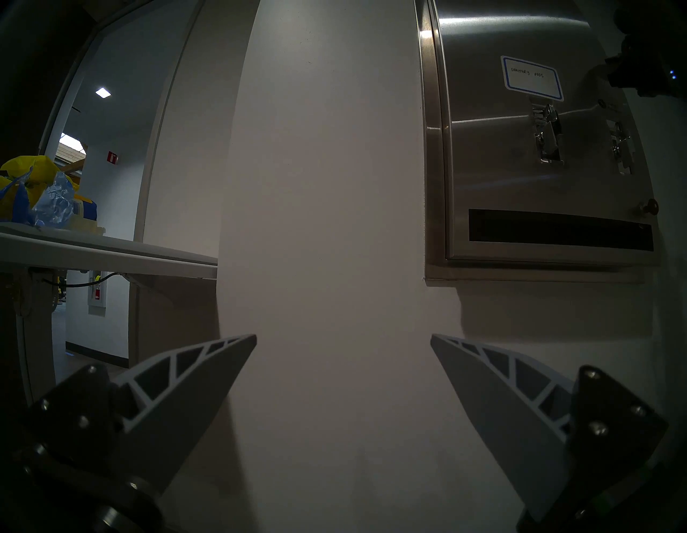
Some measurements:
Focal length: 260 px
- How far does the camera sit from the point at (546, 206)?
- 267 millimeters
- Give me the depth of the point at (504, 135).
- 277 millimeters
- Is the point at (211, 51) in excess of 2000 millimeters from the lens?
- nope
